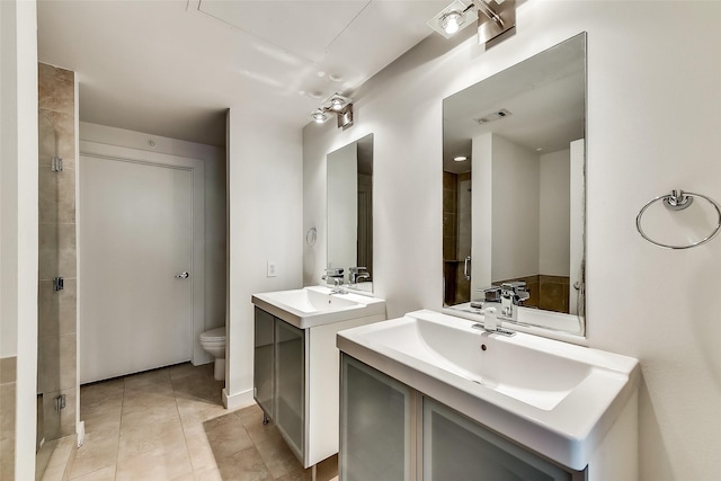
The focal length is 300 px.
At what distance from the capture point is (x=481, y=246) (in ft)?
4.72

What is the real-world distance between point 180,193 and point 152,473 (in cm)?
240

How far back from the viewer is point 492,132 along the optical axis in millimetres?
1405

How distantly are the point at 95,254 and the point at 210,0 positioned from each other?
2500mm

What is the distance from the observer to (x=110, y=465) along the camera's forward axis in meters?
1.72

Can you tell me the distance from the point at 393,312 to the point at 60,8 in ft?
7.17

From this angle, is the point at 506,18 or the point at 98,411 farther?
the point at 98,411

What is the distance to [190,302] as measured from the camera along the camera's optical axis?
3.17 m

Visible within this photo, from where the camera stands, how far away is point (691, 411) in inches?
33.3

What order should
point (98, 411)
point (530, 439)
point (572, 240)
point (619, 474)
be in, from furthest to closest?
1. point (98, 411)
2. point (572, 240)
3. point (619, 474)
4. point (530, 439)

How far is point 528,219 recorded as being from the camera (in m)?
1.27

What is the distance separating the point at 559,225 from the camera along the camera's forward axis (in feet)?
3.79

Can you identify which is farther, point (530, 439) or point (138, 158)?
point (138, 158)

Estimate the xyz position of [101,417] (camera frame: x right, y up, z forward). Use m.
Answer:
(-1.88, -1.29, 2.19)

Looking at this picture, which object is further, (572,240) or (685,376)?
(572,240)

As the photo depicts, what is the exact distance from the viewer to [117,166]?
9.12 ft

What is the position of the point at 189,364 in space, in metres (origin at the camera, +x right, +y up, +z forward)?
(-1.79, -1.30, 3.15)

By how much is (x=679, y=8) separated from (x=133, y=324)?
3973mm

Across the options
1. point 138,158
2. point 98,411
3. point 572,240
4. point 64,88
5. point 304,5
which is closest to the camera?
point 572,240

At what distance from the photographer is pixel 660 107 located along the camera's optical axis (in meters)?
0.90

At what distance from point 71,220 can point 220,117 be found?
4.25 ft

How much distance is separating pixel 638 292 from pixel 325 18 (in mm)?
1678

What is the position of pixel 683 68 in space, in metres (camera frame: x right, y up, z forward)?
(0.93, 0.50, 0.87)
